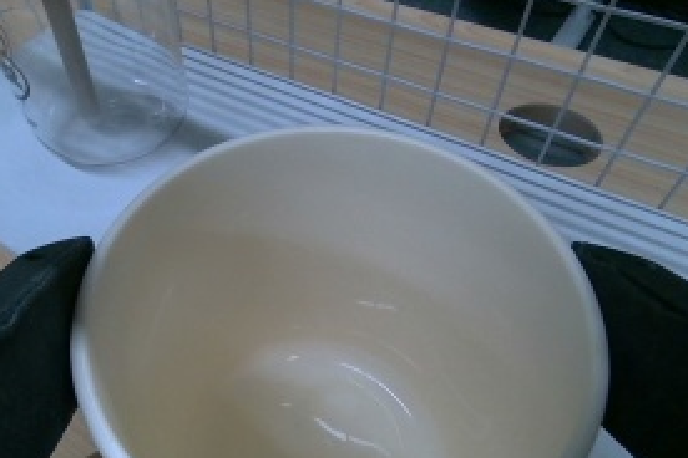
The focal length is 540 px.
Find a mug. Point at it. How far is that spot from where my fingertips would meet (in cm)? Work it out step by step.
Where the fingertips would meet: at (325, 290), depth ≈ 11.2 cm
Mug: at (340, 344), depth ≈ 14.1 cm
Forward = object depth − fingertip depth = 14.1 − 11.2 = 2.9 cm
Right of the fingertips ≈ 0.6 cm
Down from the fingertips ≈ 1.6 cm
Total distance = √(forward² + right² + down²) = √(2.9² + 0.6² + 1.6²) = 3.4 cm
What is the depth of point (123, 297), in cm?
9.5
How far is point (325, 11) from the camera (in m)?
0.345
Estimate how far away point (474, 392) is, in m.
0.109
